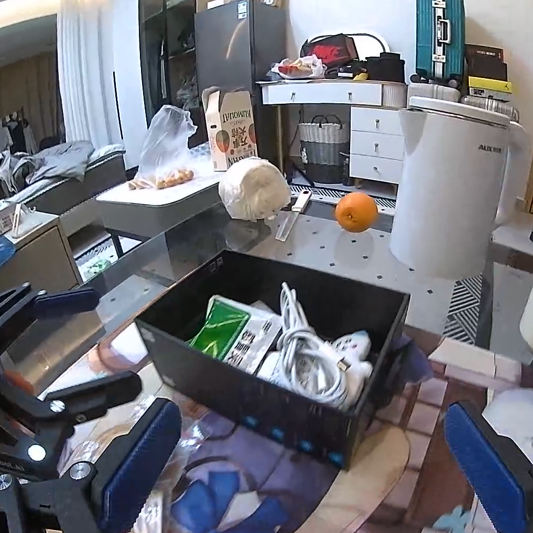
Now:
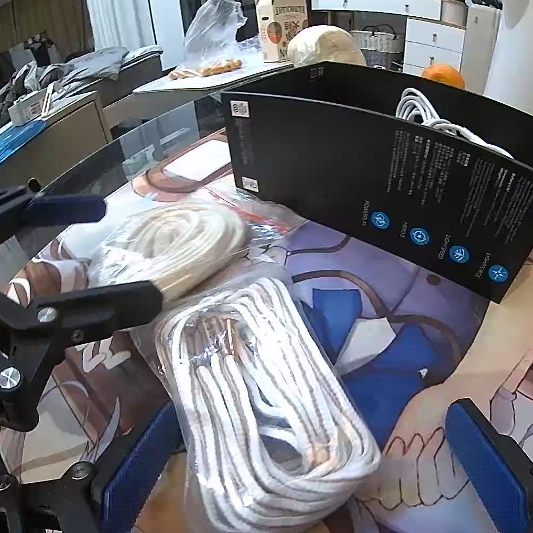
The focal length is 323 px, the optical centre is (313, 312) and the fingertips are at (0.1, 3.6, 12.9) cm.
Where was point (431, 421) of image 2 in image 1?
out of view
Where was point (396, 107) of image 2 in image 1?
[280, 299]
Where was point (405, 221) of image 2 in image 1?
[267, 422]
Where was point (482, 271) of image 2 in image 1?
[325, 455]
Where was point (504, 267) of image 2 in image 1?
[339, 453]
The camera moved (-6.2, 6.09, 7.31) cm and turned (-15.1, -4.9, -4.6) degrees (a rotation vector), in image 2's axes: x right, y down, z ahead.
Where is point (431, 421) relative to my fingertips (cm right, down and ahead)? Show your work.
Same point in image 1: out of view, so can't triangulate
Estimated depth ≈ 11.4 cm
Right of the camera ≈ 4.5 cm
Down from the camera ≈ 4.2 cm
From the fingertips = (right, down, depth) − fingertips = (4.5, 4.2, 11.4) − (0.1, 3.6, 12.9) = (4.4, 0.6, -1.5) cm
Between the fingers? maybe
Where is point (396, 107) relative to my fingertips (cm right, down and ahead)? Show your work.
Same point in image 1: (280, 299)
Lens distortion: too large to triangulate
Estimated depth ≈ 19.9 cm
Right of the camera ≈ 6.2 cm
Down from the camera ≈ -15.4 cm
From the fingertips = (right, down, depth) − fingertips = (6.2, -15.4, 19.9) − (0.1, 3.6, 12.9) = (6.1, -19.0, 7.0) cm
Between the fingers? no
